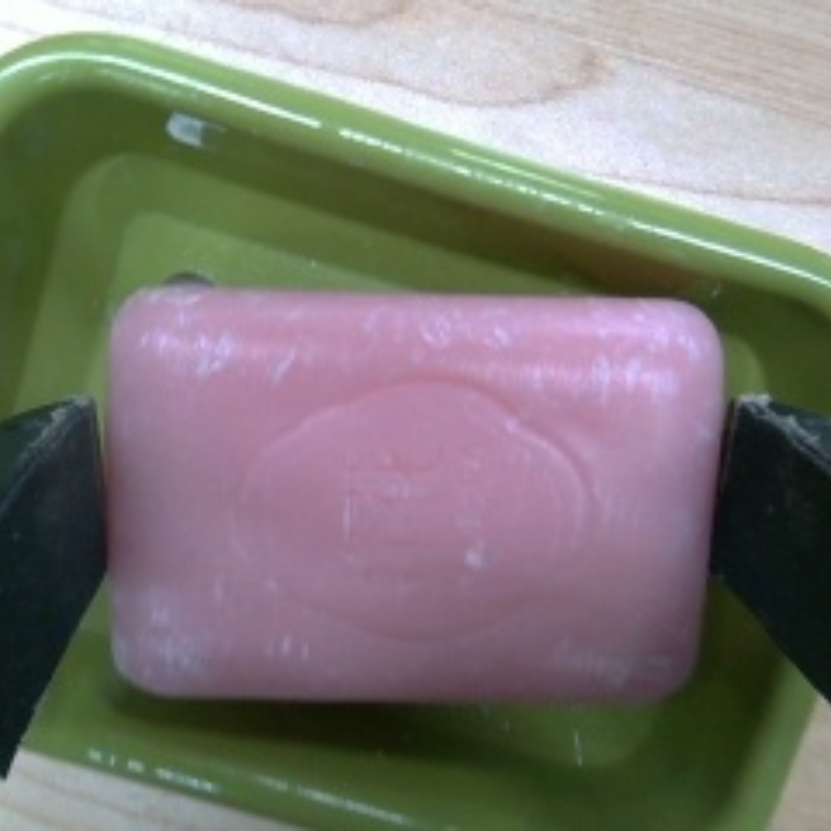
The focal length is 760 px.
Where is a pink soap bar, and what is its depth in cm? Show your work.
Position in the image: (413, 465)
Edges: (110, 490), (712, 505)
Span in pixels = √((712 − 110)² + (505 − 490)²) = 602 px
Physical span ≈ 6.4 cm
Depth = focal length × physical span ÷ span in pixels = 760 × 6.4 ÷ 602 = 8.1 cm
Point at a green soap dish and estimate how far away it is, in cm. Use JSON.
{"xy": [136, 164], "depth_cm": 11.1}
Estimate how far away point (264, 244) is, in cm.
11.5
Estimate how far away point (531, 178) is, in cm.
8.6
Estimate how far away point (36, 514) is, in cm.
7.1
